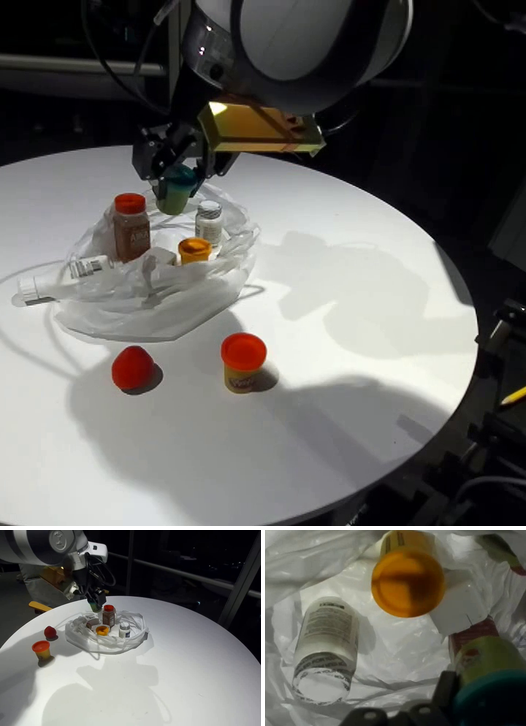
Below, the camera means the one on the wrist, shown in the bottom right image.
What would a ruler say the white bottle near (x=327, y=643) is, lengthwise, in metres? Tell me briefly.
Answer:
Around 0.089 m long.
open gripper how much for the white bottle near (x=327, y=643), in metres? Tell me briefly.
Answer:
Around 0.044 m, I'd say.
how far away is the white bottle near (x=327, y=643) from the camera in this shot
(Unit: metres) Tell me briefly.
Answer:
0.247 m from the camera.
